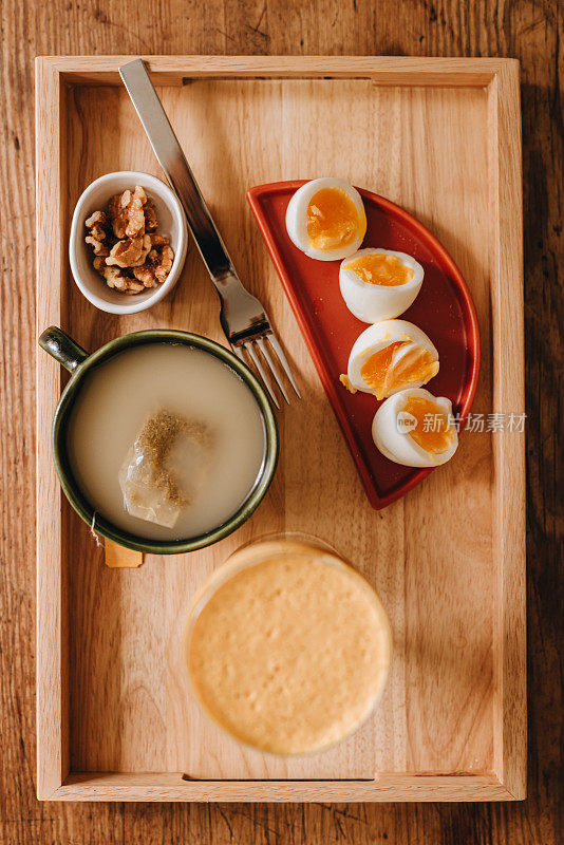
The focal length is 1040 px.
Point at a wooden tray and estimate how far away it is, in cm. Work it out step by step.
Pixel: (318, 479)
Opposite edges: (286, 795), (307, 61)
Size in pixels = √((307 - 286)² + (795 - 61)²) = 734 px
Actual size ≈ 41.0 cm
Depth = focal length × actual size / size in pixels = 1040 × 41.0 / 734 = 58.1 cm
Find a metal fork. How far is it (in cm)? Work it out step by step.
Pixel: (208, 240)
Opposite edges: (129, 62), (287, 401)
Size in pixels = √((287 - 129)² + (401 - 62)²) = 374 px
Actual size ≈ 20.3 cm
Depth = focal length × actual size / size in pixels = 1040 × 20.3 / 374 = 56.4 cm
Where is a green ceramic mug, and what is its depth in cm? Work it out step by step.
Pixel: (67, 402)
Opposite edges: (43, 333), (246, 519)
Size in pixels = √((246 - 43)² + (519 - 333)²) = 275 px
Actual size ≈ 13.6 cm
Depth = focal length × actual size / size in pixels = 1040 × 13.6 / 275 = 51.4 cm
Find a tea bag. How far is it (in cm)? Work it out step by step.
Pixel: (164, 467)
Opposite edges: (144, 519), (184, 417)
Size in pixels = √((184 - 144)² + (519 - 417)²) = 110 px
Actual size ≈ 5.4 cm
Depth = focal length × actual size / size in pixels = 1040 × 5.4 / 110 = 51.1 cm
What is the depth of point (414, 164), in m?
0.583
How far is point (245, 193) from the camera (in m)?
0.580
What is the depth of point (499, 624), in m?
0.576
